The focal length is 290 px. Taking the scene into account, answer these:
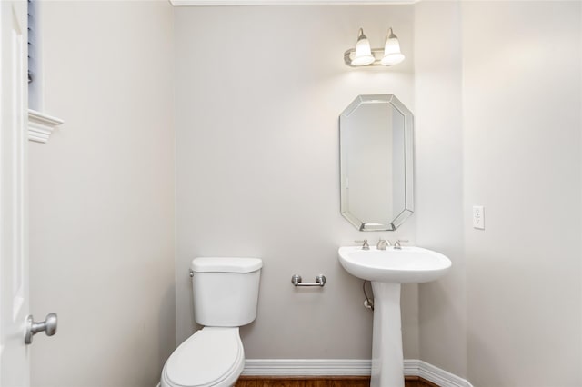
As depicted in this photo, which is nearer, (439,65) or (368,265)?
(368,265)

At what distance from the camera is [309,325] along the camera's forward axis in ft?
6.03

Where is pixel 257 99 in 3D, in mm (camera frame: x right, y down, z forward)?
(-213, -604, 1830)

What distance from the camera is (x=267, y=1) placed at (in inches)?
71.2

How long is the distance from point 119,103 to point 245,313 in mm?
1282

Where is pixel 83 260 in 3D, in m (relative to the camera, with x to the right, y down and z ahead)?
(-0.77, 0.25, 1.05)

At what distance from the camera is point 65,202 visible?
97cm

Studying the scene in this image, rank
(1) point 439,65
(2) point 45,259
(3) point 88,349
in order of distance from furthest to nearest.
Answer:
(1) point 439,65, (3) point 88,349, (2) point 45,259

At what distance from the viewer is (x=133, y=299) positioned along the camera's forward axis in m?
1.38

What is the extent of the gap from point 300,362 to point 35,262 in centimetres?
154

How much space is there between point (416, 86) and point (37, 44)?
6.04 ft

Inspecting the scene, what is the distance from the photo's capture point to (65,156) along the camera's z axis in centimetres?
98

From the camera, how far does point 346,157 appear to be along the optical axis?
5.94ft

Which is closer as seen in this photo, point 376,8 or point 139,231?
point 139,231

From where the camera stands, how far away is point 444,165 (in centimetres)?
170

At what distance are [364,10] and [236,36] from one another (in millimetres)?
828

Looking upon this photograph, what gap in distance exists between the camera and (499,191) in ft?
4.66

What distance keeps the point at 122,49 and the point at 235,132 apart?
73 centimetres

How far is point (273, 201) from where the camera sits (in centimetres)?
183

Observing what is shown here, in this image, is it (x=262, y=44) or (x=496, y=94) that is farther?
(x=262, y=44)

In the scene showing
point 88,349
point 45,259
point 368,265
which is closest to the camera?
point 45,259

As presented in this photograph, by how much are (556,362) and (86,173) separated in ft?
6.62

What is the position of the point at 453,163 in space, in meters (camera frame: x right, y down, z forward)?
(0.95, -0.18, 1.67)
